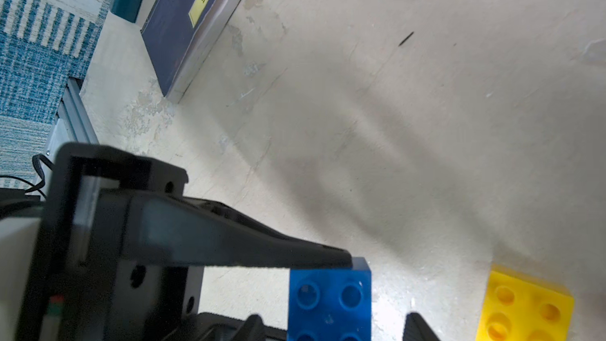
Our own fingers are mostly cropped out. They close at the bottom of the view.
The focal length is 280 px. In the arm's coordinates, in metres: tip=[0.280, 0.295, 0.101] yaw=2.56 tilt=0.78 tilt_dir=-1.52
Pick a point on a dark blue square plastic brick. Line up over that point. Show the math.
Dark blue square plastic brick: at (328, 330)
Where the gripper would land: (349, 324)
Gap right in the image ≈ -0.007 m
Gap up in the image ≈ -0.002 m
Image right, in the arm's axes = (cos(yaw), sin(yaw)) = (cos(2.56), sin(2.56)) = (-0.836, 0.549)
Image up, in the arm's axes = (-sin(yaw), cos(yaw)) = (-0.549, -0.836)
Move = gap right × image right + gap up × image up = -0.007 × (-0.836, 0.549) + (-0.002) × (-0.549, -0.836) = (0.007, -0.002) m
New position = tip + move = (0.280, 0.295) + (0.007, -0.002) = (0.287, 0.293) m
Length of the move = √(0.007² + (-0.002)²) = 0.007 m
Already lined up (within 0.02 m)? 0.007 < 0.02, so yes
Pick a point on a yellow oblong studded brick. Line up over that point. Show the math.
Yellow oblong studded brick: at (527, 307)
Where the gripper would land: (349, 324)
Gap right in the image ≈ 0.061 m
Gap up in the image ≈ 0.000 m
Image right, in the arm's axes = (cos(yaw), sin(yaw)) = (cos(2.56), sin(2.56)) = (-0.836, 0.549)
Image up, in the arm's axes = (-sin(yaw), cos(yaw)) = (-0.549, -0.836)
Move = gap right × image right + gap up × image up = 0.061 × (-0.836, 0.549) + 0.000 × (-0.549, -0.836) = (-0.051, 0.033) m
New position = tip + move = (0.280, 0.295) + (-0.051, 0.033) = (0.229, 0.328) m
Length of the move = √((-0.051)² + 0.033²) = 0.061 m
Already lined up (within 0.02 m)? 0.061 ≥ 0.02, so no
